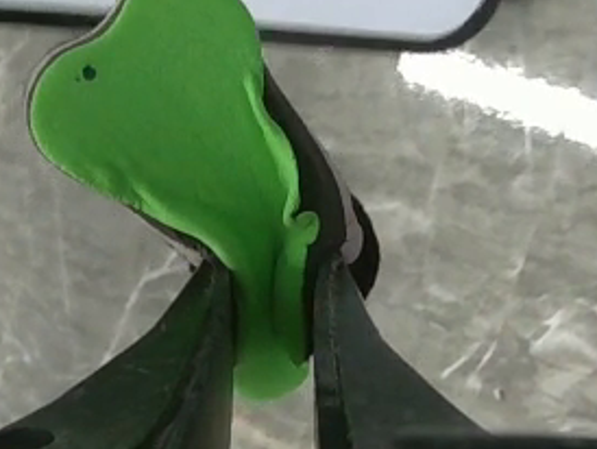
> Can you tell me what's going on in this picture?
Two dark gripper fingers are pinching a soft-looking item that is bright green with a dark side, and its surface is creased where it's squeezed. Below is a shiny, mottled grey surface with a bright reflection at the right. Part of a white object with a dark rounded border shows along the top.
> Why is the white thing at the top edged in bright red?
Its edge is dark, not red.
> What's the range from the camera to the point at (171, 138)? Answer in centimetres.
13.0
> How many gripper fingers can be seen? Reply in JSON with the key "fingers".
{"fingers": 2}
